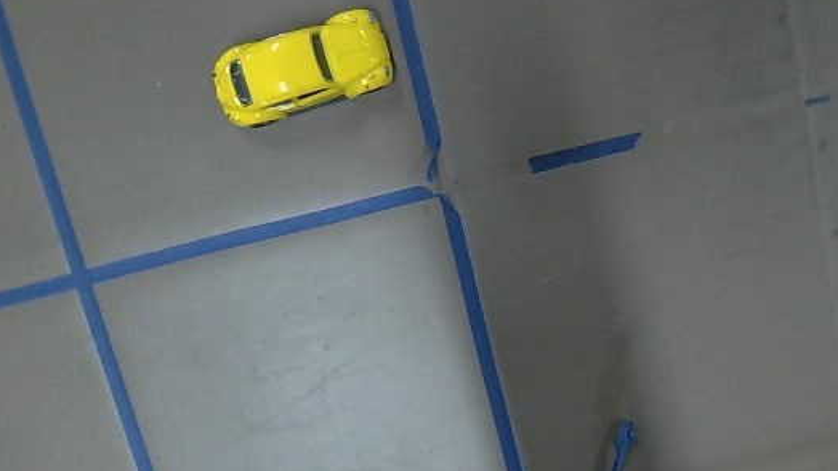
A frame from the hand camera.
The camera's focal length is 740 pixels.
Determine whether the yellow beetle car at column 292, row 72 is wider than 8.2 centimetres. No.
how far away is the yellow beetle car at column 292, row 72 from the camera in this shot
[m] The estimated depth of the yellow beetle car at column 292, row 72 from the camera is 0.424 metres.
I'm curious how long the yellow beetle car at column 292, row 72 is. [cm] At full length, the yellow beetle car at column 292, row 72 measures close to 10.4 centimetres.
